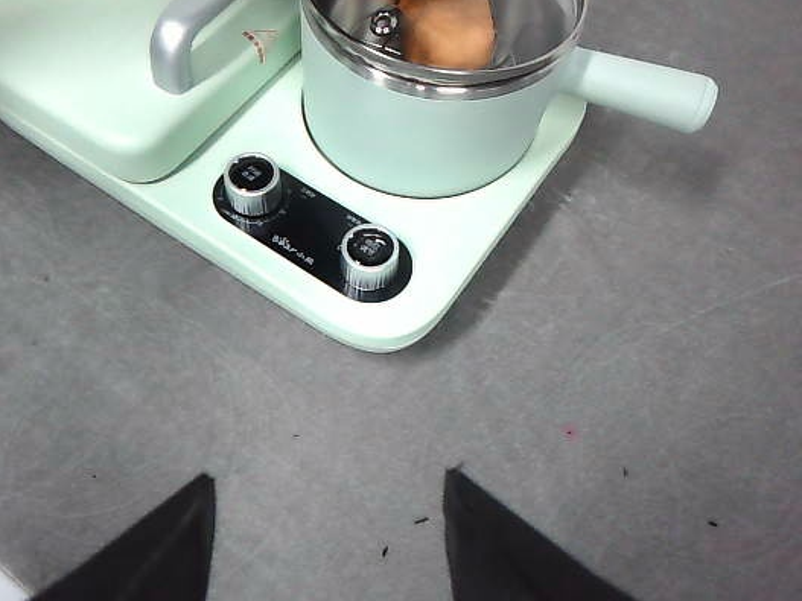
Considering only the vertical axis of the image, is the pot at <411, 128> down or up from the lid at <434, 25>?

Down

To avoid a collision with the pot at <411, 128>, should the gripper sidestep left or right?

Left

In terms of horizontal position, is the gripper to the right of the lid at <434, 25>?

No

